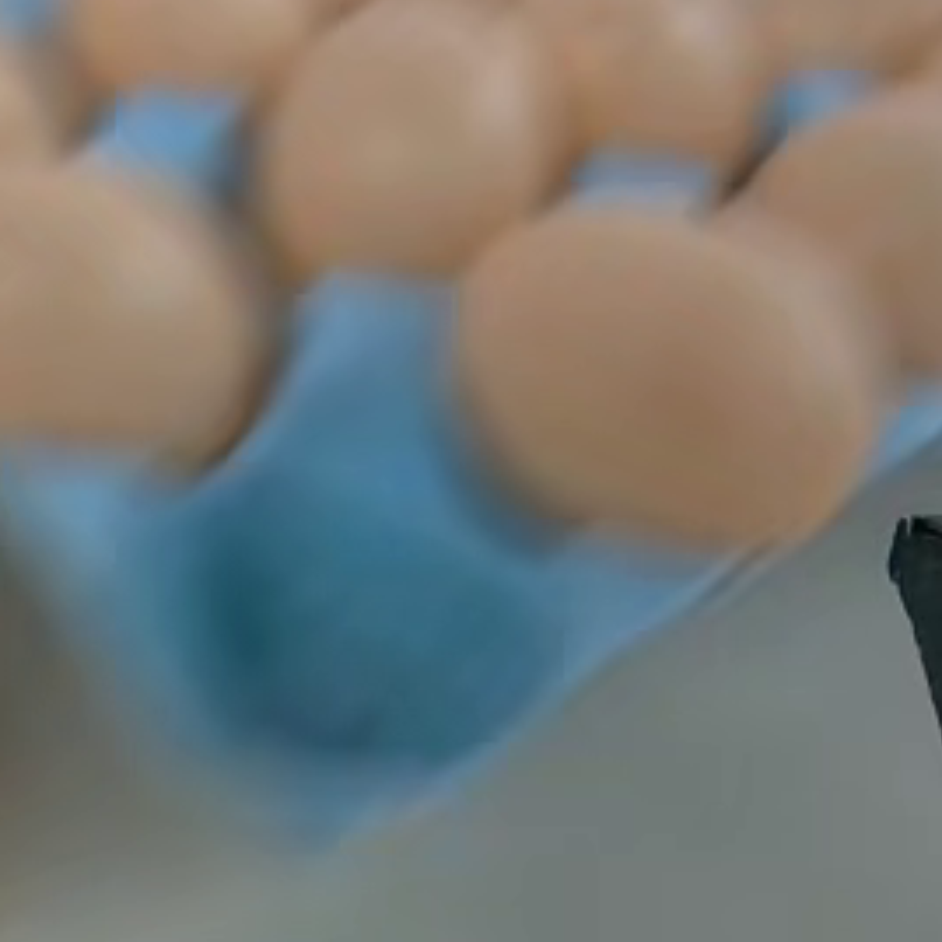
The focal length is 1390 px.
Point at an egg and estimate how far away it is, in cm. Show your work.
Pixel: (663, 372)
Edges: (454, 340), (878, 415)
Size in pixels = sqrt((878 - 454)^2 + (415 - 340)^2) = 431 px
Actual size: about 4.6 cm
Distance from the camera = focal length * actual size / size in pixels = 1390 * 4.6 / 431 = 14.8 cm
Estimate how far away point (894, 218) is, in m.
0.178
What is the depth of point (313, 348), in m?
0.162
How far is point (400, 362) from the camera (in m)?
0.162
